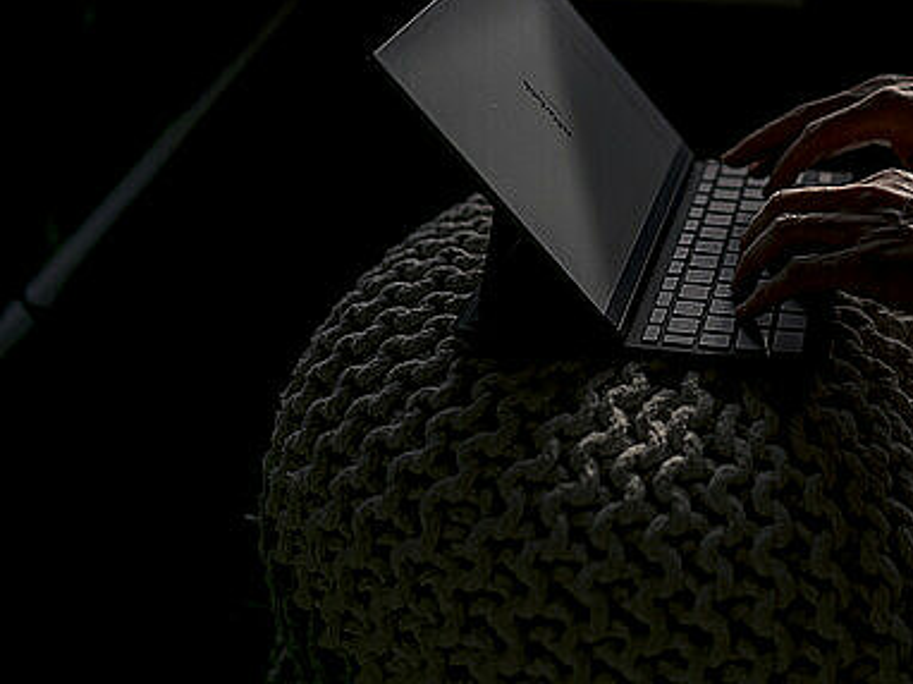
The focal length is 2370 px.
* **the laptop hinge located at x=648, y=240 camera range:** 1.33 m
